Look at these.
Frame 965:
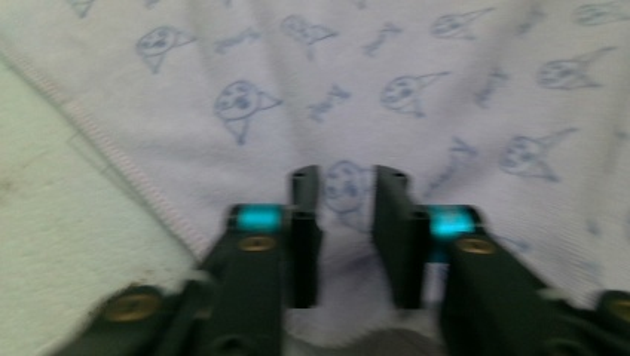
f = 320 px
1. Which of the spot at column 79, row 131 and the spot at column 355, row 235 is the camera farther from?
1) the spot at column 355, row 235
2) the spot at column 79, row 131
2)
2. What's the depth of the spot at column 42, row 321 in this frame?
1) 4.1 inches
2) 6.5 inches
1)
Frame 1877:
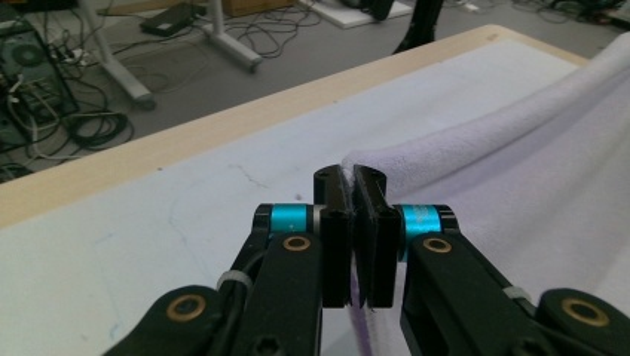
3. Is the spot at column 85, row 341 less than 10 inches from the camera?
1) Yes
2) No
1)
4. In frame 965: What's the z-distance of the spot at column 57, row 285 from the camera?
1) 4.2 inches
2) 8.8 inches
1)
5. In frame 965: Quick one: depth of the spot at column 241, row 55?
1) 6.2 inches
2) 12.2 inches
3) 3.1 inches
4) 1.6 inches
1)
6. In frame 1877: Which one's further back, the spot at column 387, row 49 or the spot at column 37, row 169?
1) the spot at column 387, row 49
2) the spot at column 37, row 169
1)
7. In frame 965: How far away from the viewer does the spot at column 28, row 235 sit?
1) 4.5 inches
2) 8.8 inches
1)
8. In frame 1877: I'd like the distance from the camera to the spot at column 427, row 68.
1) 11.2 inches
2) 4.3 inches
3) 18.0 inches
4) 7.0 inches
3)
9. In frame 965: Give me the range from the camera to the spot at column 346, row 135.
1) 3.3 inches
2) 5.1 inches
2)
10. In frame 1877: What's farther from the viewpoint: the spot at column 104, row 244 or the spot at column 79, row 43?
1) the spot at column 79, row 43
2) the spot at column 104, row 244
1)
